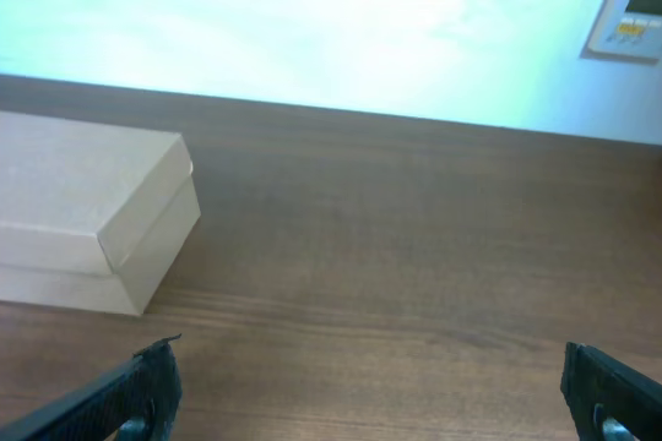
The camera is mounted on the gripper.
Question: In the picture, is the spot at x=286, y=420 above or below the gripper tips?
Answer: In the picture, the spot at x=286, y=420 is below the gripper tips.

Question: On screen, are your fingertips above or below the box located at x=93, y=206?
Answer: In the photo, the fingertips are below the box located at x=93, y=206.

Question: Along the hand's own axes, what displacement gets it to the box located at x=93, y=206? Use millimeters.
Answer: Go 200 mm left, 36 mm down and 184 mm forward.

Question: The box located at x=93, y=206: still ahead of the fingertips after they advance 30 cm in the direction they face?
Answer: nope

